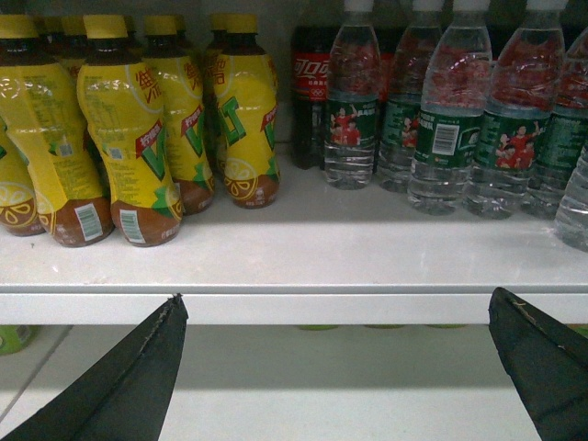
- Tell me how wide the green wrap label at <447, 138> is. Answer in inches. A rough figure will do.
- My estimate is 2 inches.
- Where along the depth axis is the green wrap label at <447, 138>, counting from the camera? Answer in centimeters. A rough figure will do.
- About 38 centimeters.
